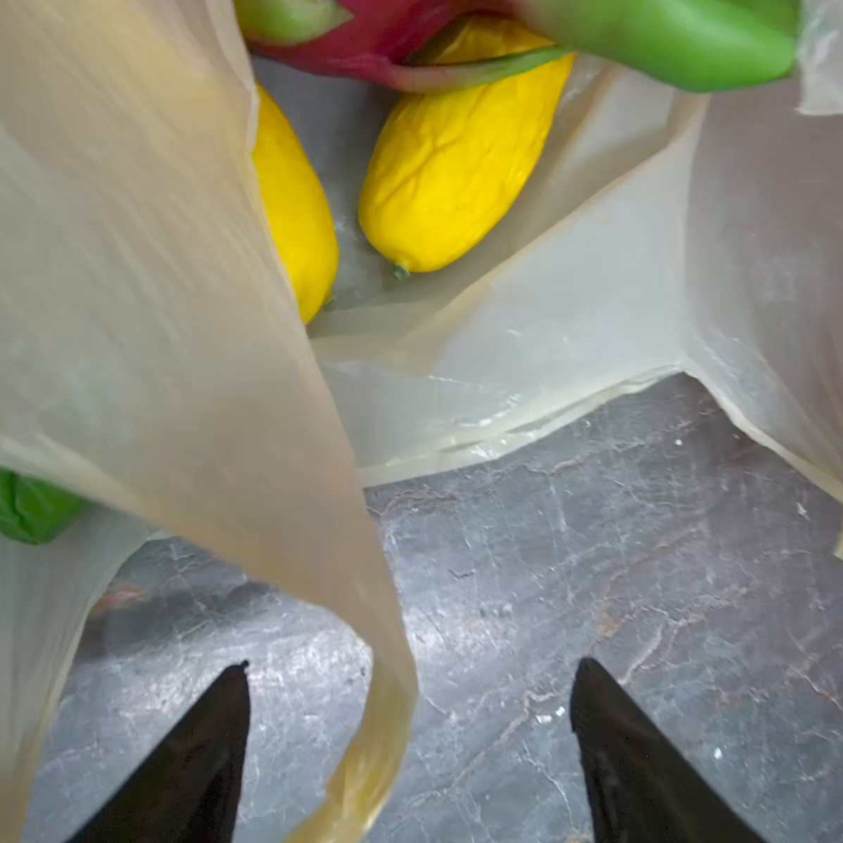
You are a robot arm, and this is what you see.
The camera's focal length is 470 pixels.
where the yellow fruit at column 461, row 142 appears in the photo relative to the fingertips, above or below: above
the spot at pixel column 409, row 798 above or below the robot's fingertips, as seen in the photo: below
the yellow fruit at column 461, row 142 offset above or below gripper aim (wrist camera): 9.3 centimeters up
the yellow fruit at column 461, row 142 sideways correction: 1.4 centimeters to the right
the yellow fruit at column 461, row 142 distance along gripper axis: 9.2 centimeters
